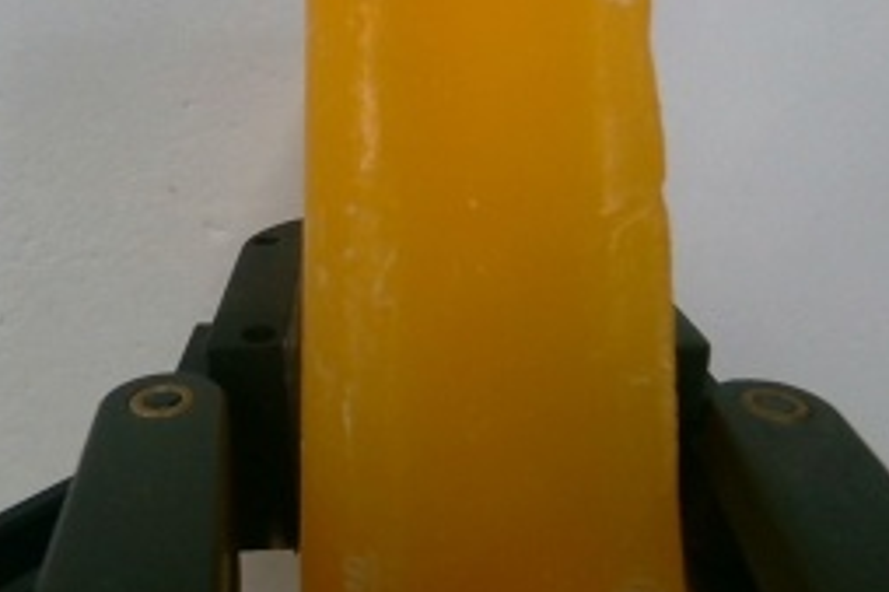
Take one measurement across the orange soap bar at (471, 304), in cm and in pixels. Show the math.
Physical span: about 3.5 cm
Endpoints: (306, 304), (670, 304)
Apparent span = 670 - 306 = 364 px
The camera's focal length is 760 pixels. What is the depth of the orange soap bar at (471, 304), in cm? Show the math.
Depth = focal length * physical span / apparent span = 760 * 3.5 / 364 = 7.3 cm
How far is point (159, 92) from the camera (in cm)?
12.9
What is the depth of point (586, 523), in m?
0.069
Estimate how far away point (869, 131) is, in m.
0.136
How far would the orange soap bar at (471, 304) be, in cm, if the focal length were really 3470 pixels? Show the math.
Depth = focal length * physical span / apparent span = 3470 * 3.5 / 364 = 33.4 cm
